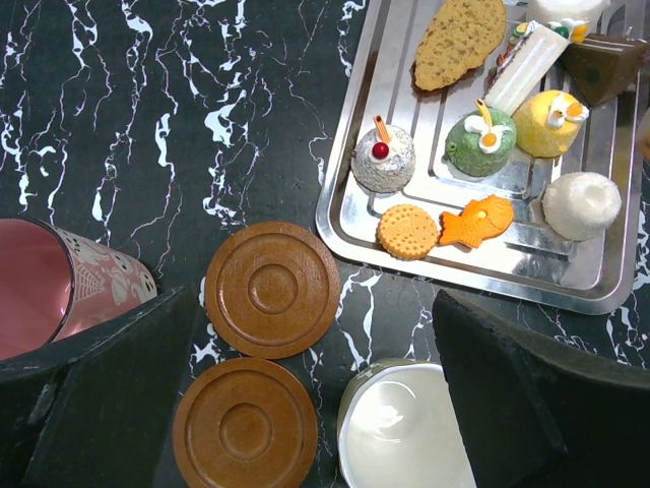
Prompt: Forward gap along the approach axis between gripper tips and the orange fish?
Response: 139 millimetres

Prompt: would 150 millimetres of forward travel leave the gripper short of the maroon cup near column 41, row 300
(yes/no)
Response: No

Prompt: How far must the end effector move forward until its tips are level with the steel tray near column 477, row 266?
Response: 117 millimetres

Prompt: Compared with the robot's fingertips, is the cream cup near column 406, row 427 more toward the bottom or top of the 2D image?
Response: Bottom

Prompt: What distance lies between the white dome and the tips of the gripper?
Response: 266 millimetres

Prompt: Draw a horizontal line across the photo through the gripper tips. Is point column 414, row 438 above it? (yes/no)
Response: No

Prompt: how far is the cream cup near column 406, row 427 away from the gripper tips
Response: 189 millimetres

